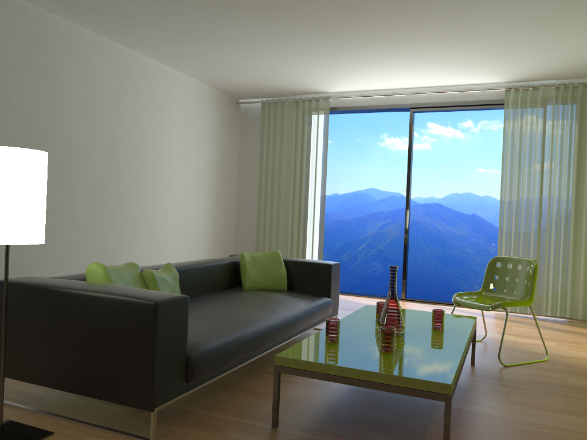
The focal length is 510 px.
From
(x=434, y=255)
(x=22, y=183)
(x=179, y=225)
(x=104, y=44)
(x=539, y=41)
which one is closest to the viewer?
(x=22, y=183)

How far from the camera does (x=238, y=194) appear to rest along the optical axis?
7323mm

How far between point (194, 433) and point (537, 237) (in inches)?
184

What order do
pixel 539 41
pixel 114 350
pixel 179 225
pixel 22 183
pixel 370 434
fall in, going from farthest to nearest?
pixel 179 225
pixel 539 41
pixel 370 434
pixel 114 350
pixel 22 183

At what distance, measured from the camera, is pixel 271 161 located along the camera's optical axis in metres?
6.98

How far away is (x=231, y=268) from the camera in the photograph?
4.26m

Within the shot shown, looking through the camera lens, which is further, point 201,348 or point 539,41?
point 539,41

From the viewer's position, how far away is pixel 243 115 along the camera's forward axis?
7304 mm

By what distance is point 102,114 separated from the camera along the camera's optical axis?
16.0 ft

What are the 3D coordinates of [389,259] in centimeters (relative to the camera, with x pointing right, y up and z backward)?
(237, -98, -1252)

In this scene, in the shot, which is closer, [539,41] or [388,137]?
[539,41]

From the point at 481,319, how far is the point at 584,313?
1.16 metres

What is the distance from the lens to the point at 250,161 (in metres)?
7.25

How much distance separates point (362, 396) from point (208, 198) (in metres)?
4.22

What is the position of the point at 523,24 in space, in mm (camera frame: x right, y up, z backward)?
(1858, 1576, -4104)

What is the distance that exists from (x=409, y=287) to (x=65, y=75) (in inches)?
384

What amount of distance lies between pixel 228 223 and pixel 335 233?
581cm

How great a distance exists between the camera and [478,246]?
38.9 feet

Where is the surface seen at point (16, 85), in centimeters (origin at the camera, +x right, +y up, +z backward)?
(-219, 107, -401)

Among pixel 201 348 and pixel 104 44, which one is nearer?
pixel 201 348

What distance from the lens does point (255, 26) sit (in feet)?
14.4

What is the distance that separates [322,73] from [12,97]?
315 cm

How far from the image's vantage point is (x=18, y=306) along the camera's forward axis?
249cm
